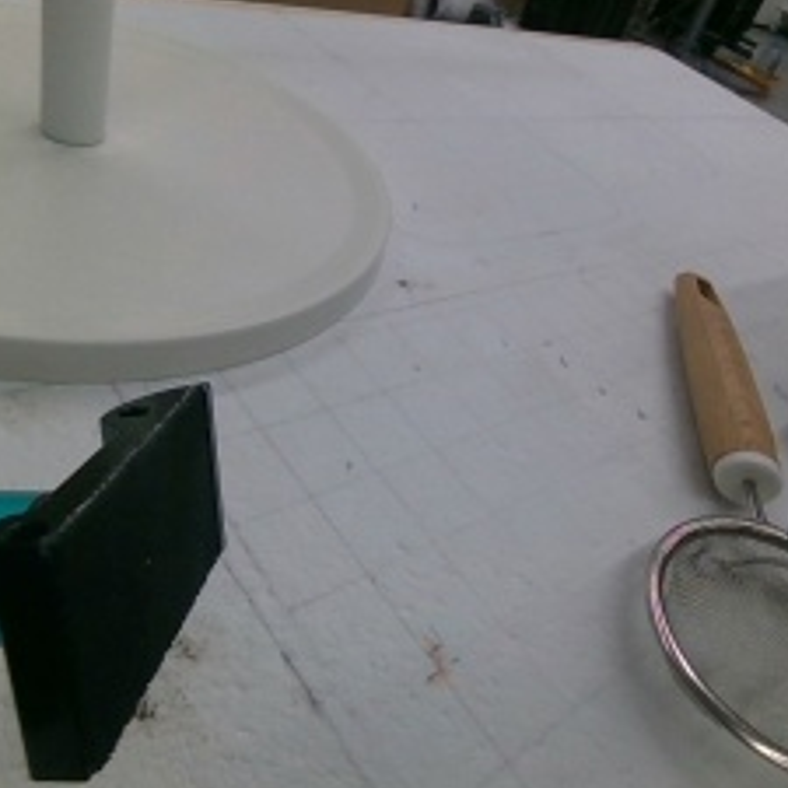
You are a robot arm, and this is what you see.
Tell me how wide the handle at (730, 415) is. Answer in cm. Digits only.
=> 2.0
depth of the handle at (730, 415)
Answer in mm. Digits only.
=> 232
